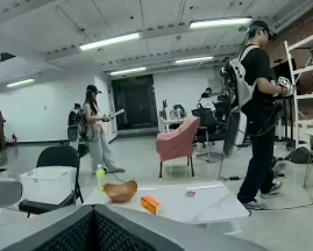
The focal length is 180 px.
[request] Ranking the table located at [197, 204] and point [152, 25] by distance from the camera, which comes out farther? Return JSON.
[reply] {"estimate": "point [152, 25]"}
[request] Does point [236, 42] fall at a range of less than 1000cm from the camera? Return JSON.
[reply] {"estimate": true}
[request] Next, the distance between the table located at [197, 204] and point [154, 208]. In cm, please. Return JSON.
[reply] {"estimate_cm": 32.0}
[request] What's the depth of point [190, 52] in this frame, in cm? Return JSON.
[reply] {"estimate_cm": 557.4}
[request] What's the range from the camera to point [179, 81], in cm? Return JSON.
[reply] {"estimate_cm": 577.2}
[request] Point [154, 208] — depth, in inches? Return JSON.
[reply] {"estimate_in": 35.6}
